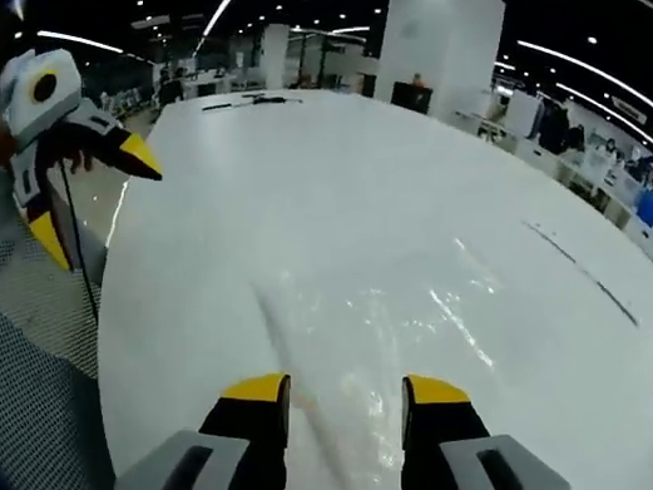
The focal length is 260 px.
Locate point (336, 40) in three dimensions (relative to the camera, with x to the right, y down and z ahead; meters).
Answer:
(0.127, -4.198, 4.206)

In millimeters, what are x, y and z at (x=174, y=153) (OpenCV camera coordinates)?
(-327, -194, 472)

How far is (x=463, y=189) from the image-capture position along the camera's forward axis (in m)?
0.433

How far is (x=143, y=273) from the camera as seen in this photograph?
0.699ft

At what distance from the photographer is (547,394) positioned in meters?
0.135

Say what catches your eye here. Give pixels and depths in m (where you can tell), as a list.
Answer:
- white counter (355, 191): 0.375 m
- clear zip bag (355, 321)

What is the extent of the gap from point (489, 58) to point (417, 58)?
92.6 centimetres

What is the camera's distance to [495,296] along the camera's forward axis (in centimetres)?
22.6

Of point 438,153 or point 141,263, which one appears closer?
point 141,263

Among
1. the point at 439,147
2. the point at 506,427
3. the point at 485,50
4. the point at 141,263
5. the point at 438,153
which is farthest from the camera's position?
the point at 485,50

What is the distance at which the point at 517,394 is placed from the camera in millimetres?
141

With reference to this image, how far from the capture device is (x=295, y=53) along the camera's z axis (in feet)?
14.890

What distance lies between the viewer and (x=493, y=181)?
0.508 m

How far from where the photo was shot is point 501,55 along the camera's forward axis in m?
3.221

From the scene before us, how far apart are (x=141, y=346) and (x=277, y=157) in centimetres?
39.4

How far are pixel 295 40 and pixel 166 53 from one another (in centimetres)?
274.8

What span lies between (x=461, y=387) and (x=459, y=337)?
0.047m

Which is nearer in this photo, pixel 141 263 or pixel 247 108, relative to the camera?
pixel 141 263
